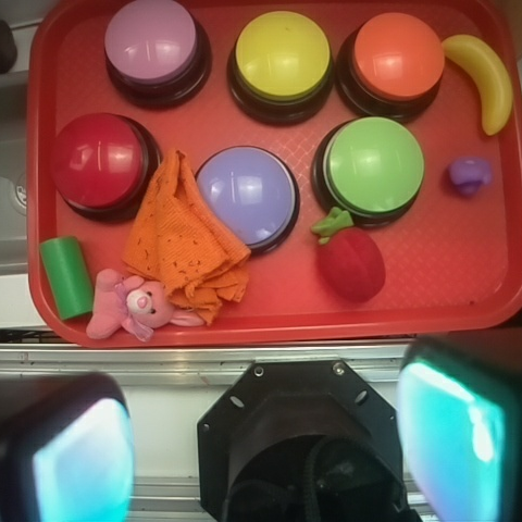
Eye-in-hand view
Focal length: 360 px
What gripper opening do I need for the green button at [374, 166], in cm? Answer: 7.6 centimetres
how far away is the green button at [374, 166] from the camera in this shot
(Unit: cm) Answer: 25.7 centimetres
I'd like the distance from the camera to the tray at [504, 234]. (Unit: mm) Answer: 293 millimetres
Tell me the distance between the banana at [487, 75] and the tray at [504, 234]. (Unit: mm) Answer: 130 millimetres
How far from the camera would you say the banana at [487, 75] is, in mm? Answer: 273 millimetres
